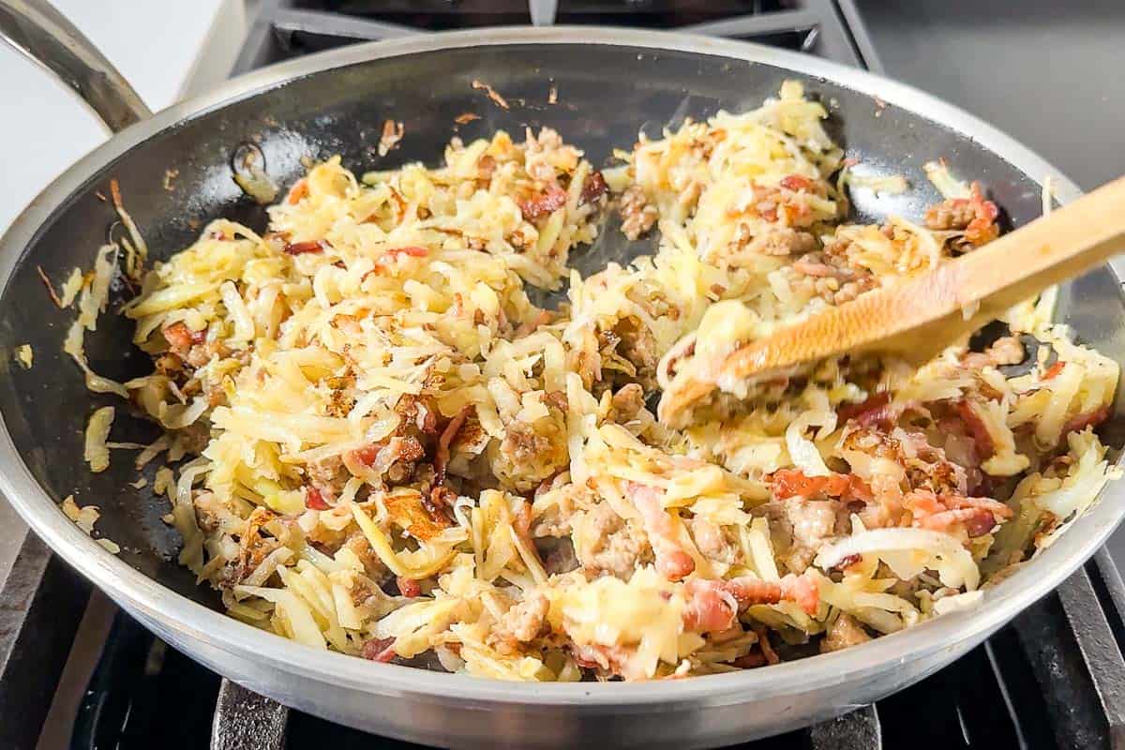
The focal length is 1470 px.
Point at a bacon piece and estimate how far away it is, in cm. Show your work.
Location: (743, 595)
Opposite edges: (685, 607), (819, 587)
Apparent span = sqrt((819 - 685)^2 + (607 - 587)^2) = 135 px
Real span ≈ 3.2 cm
Depth = focal length * real span / apparent span = 1470 * 3.2 / 135 = 34.8 cm
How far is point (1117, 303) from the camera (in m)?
0.398
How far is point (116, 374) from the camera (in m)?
0.431
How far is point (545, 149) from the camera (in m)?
0.496
